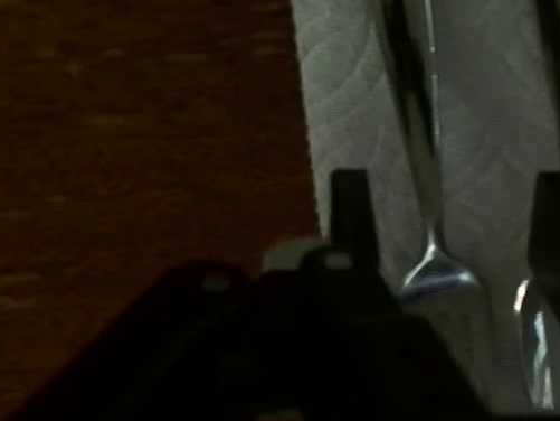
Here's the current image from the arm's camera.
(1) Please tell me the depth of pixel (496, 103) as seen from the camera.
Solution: 18.8 centimeters
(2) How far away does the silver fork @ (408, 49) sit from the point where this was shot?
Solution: 18.2 centimeters
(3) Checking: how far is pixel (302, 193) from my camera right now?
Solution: 20.4 centimeters
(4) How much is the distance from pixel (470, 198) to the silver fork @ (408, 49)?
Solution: 4.3 centimeters
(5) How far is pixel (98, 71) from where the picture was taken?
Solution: 18.7 centimeters
